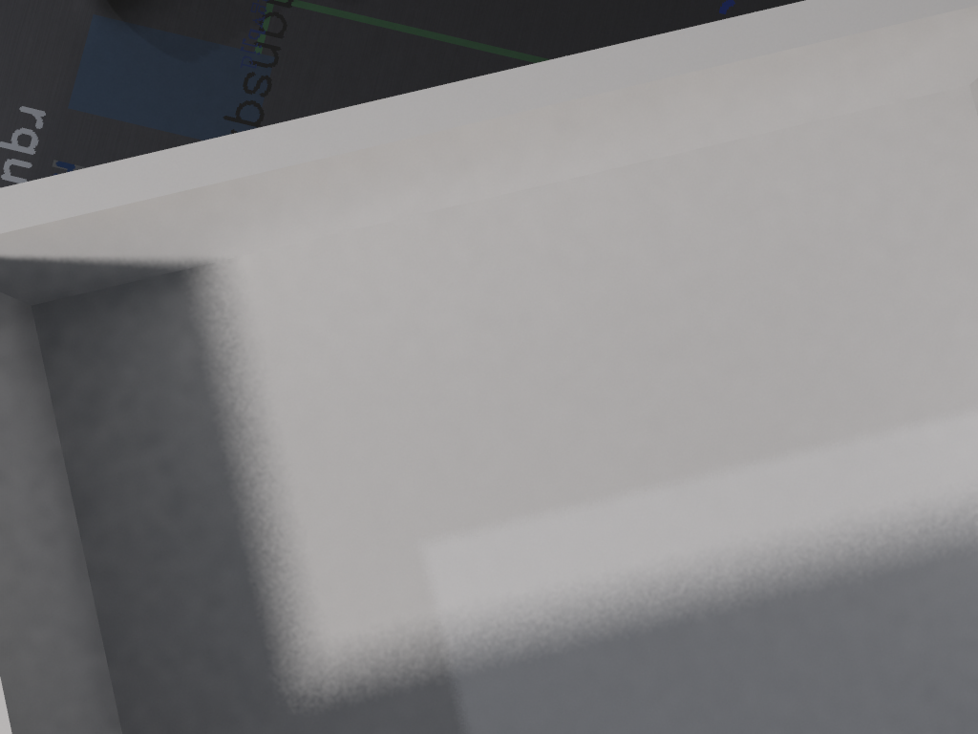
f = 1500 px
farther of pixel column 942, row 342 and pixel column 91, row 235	Pixel column 942, row 342
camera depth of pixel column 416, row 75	33.0 centimeters
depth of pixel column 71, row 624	29.6 centimeters
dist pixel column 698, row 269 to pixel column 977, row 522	8.0 centimeters
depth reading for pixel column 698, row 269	32.3 centimeters
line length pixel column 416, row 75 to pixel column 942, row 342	12.8 centimeters
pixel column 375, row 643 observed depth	31.6 centimeters
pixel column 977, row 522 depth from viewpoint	31.8 centimeters
